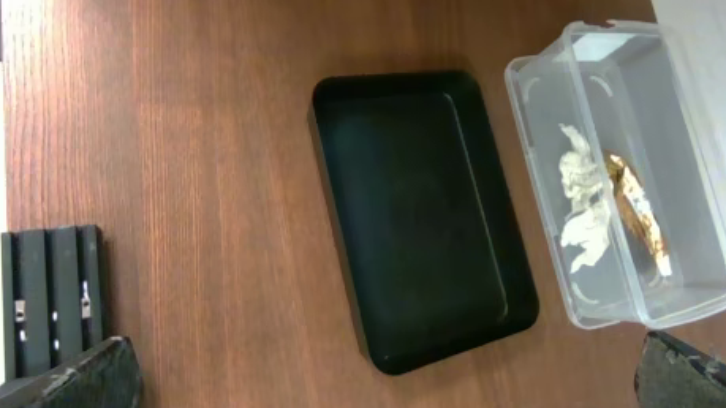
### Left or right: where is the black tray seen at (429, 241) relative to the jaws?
Right.

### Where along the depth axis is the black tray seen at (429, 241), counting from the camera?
Roughly 20.2 in.

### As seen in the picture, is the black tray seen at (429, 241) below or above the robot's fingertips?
Above.

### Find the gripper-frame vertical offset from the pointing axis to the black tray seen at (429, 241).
8.1 in down.

